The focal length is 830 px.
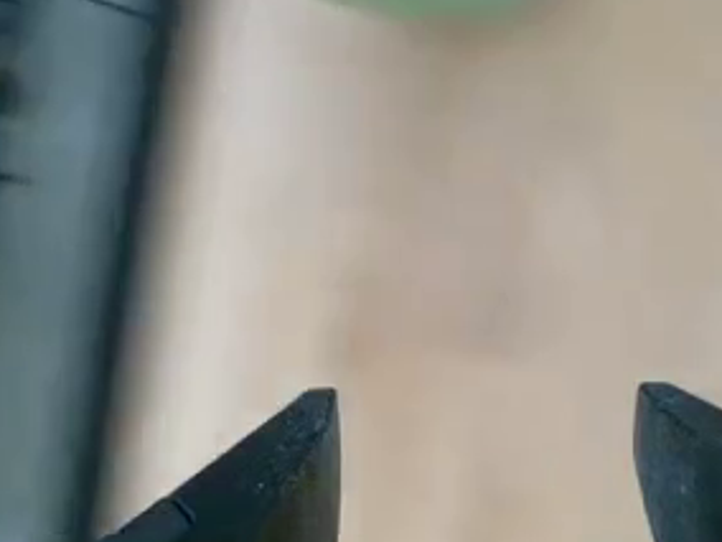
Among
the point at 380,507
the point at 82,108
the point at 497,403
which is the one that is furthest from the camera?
the point at 82,108

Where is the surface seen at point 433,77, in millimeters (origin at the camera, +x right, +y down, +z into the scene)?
(26, -67, 285)

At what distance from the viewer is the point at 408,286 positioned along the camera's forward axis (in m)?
0.280

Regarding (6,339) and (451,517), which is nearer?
(451,517)

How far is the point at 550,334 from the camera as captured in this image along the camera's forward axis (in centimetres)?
24.2

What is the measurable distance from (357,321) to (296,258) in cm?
4.1

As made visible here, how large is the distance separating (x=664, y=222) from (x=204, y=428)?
0.203 meters

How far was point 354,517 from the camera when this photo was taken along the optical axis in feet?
0.924

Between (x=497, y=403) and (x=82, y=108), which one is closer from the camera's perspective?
(x=497, y=403)

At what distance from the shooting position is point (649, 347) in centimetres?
22.2

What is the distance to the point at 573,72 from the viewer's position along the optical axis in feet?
0.816

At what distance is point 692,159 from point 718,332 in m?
0.048

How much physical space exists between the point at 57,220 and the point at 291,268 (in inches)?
74.88

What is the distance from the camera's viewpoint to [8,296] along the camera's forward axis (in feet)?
7.074

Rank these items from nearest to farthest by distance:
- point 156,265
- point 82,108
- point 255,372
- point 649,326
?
1. point 649,326
2. point 255,372
3. point 156,265
4. point 82,108

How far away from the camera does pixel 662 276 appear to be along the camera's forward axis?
222 mm

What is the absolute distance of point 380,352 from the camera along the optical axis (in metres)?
0.284

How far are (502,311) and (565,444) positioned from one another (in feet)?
0.147

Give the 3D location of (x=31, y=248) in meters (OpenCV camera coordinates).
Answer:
(-0.827, -0.058, 2.122)

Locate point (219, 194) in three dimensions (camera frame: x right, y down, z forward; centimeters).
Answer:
(-5.9, -3.2, 35.2)

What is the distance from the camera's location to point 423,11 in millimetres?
245

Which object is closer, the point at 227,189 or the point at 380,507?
the point at 380,507

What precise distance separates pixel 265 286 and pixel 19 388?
192.3cm
